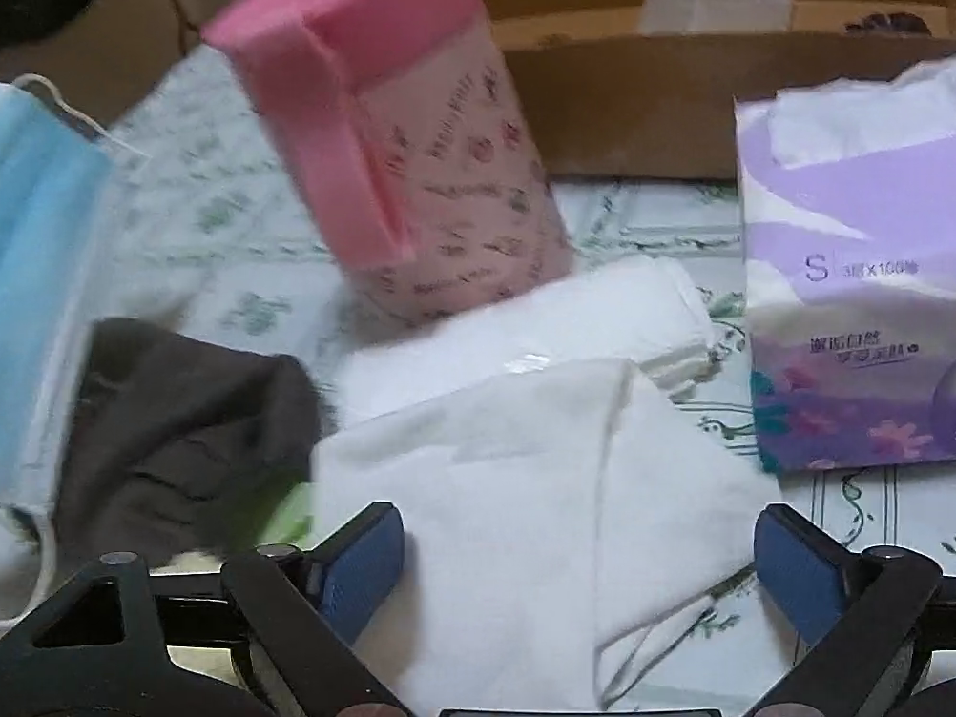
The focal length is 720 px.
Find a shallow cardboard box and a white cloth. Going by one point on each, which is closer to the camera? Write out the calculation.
Shallow cardboard box: pixel (615, 100), depth ≈ 26.6 cm
White cloth: pixel (641, 311), depth ≈ 21.3 cm
Depths: 21.3 < 26.6
Answer: white cloth
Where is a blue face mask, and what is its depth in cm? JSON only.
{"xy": [6, 234], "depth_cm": 20.0}
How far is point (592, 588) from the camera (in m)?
0.155
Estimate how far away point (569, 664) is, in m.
0.146
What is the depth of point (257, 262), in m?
0.330
